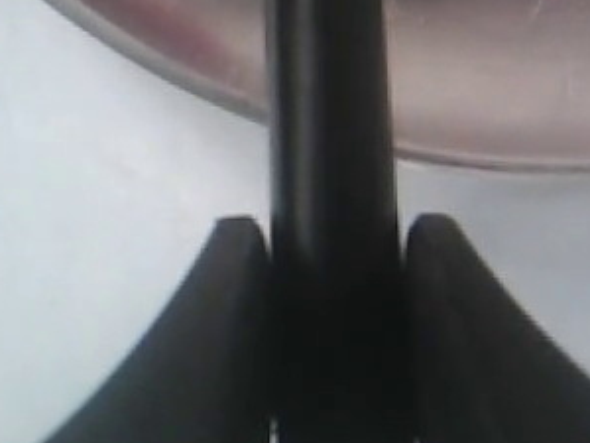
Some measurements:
distance from camera to point 390,249 (meters)? Answer in a sentence.
Its depth is about 0.110 metres.

Identify whichever of point 494,325 and point 97,349 lies farther from the camera. Answer in a sentence.
The more distant is point 97,349.

What depth does the camera see point 587,353 at (meters)? Tell me briefly.
Estimated at 0.177 metres.

Is point 378,148 nearer than 0.28 metres to the camera or not?
Yes

Report the point-to-point distance between point 156,18 and point 242,144. (in meters) Tell me briefly.
Straight line: 0.028 metres.

Estimate how far from the lens point 156,18 is. (in meters) Answer in a sentence.
It's 0.160 metres away.

depth from camera for point 242,144
(in meters) Answer in a sentence.
It's about 0.173 metres away.

